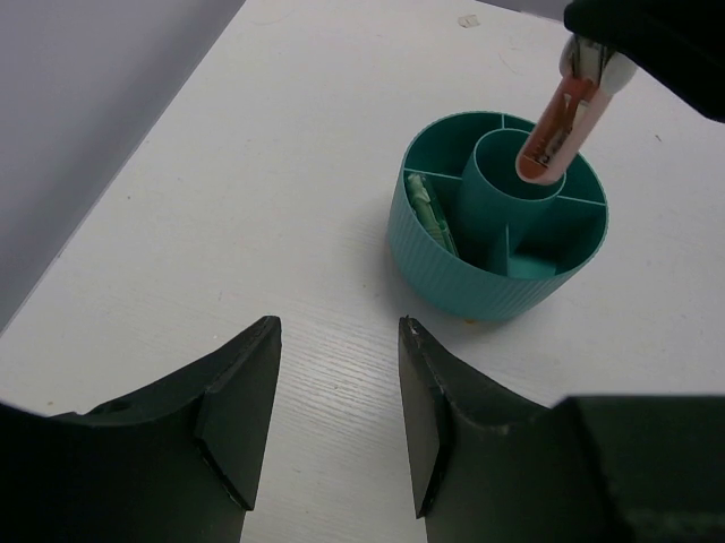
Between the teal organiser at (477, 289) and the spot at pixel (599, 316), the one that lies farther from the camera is the spot at pixel (599, 316).
